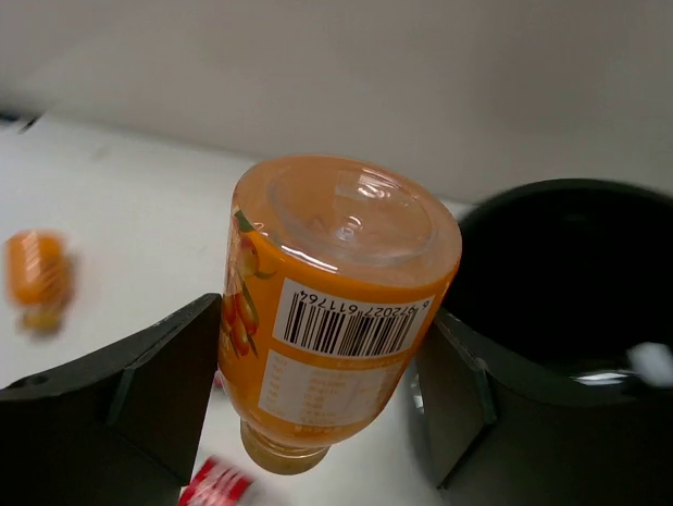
Q: depth from camera for the orange bottle at [336, 310]
Give it in m. Tell me briefly.
A: Estimated at 0.091 meters.
Q: At which pixel can you see a black bin, and how far away, in m?
A: [553, 196], 0.300 meters
Q: Where in the image can you see the white worktop?
A: [129, 201]
Q: Compute the depth of pixel [133, 404] in camera coordinates. Give it in m. Tell me briefly.
A: Around 0.083 meters.
Q: Pixel [182, 426] and pixel [639, 195]: which of them is farther from the lens? Answer in a sentence.
A: The more distant is pixel [639, 195].
